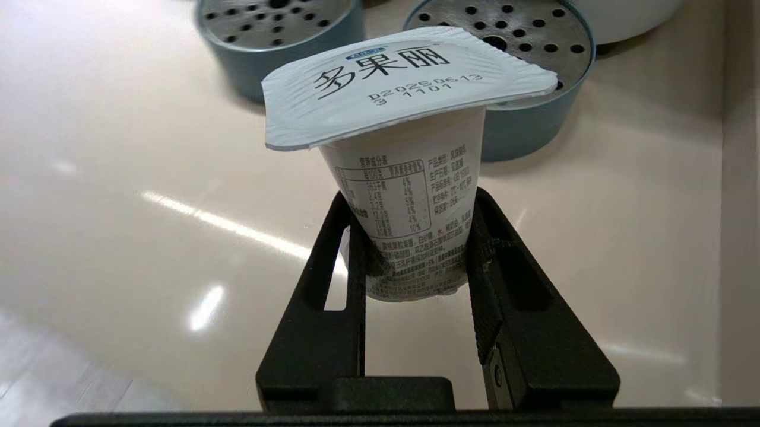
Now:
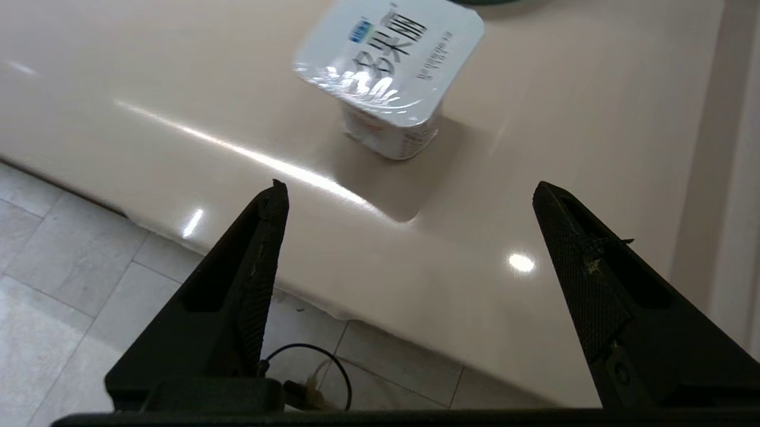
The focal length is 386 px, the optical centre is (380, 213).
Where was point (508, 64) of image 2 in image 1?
[517, 219]
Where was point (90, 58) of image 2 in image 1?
[141, 219]
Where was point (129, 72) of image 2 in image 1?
[173, 232]
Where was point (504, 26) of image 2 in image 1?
[511, 182]
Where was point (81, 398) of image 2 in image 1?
out of view
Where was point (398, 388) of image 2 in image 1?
out of view
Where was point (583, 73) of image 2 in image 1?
[589, 226]
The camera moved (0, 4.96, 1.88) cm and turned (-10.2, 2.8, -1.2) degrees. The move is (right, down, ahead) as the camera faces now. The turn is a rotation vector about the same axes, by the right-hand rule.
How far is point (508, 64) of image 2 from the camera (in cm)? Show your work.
Match in image 1: (517, 219)
Lens distortion: small
With the camera's turn undone = (517, 219) rotated by (10.2, -2.8, 1.2) degrees = (498, 153)
Shift in y = 153 - 64 = 89 px
Pixels from centre = 153 - 213 = -60 px
Depth = (focal length * move down - pixels from centre * move ahead) / shift = (386 * 4.96 - (-60) * 1.88) / 89 = (1914.56 - (-112.8)) / 89 = 2027.36 / 89 = 22.8 cm
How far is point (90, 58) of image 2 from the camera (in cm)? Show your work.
Match in image 1: (141, 219)
Lens distortion: small
With the camera's turn undone = (141, 219) rotated by (10.2, -2.8, 1.2) degrees = (111, 143)
Shift in y = 143 - 58 = 85 px
Pixels from centre = 143 - 213 = -70 px
Depth = (focal length * move down - pixels from centre * move ahead) / shift = (386 * 4.96 - (-70) * 1.88) / 85 = (1914.56 - (-131.6)) / 85 = 2046.16 / 85 = 24.1 cm
